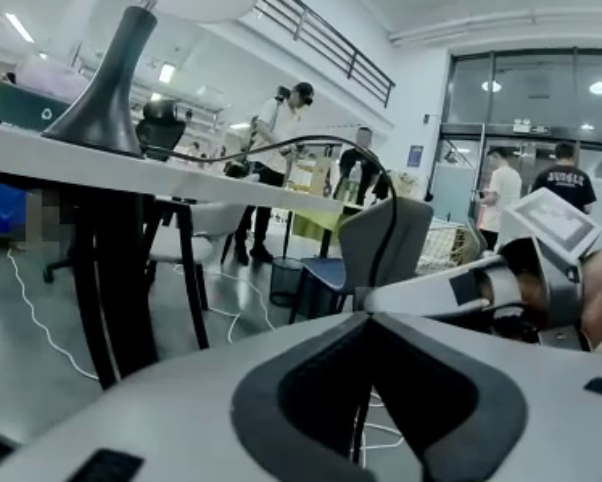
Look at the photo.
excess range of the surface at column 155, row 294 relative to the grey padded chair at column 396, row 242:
0.52 metres.
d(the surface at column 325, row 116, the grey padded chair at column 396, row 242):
4.30 metres.
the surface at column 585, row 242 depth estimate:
0.10 metres.
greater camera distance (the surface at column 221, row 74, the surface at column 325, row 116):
The surface at column 325, row 116.
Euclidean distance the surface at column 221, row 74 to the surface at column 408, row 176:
3.67 metres.
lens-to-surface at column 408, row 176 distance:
3.99 metres.
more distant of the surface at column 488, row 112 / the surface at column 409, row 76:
The surface at column 409, row 76.
